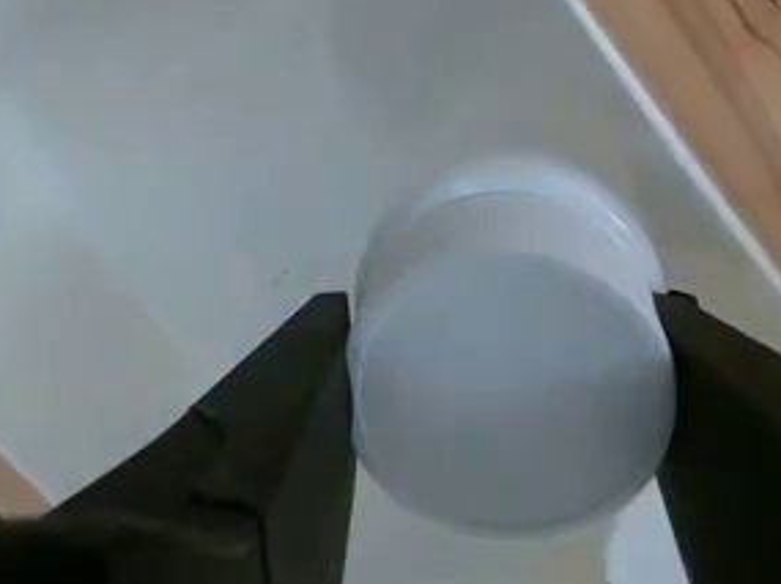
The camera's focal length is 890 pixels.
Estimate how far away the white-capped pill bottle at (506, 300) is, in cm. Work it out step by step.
Physical span ≈ 4.1 cm
Opposite edges: (497, 167), (523, 533)
Span in pixels = √((523 - 497)² + (533 - 167)²) = 367 px
Distance = focal length × physical span / span in pixels = 890 × 4.1 / 367 = 9.9 cm
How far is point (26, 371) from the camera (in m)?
0.185
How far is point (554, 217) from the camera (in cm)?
9.4
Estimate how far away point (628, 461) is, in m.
0.093
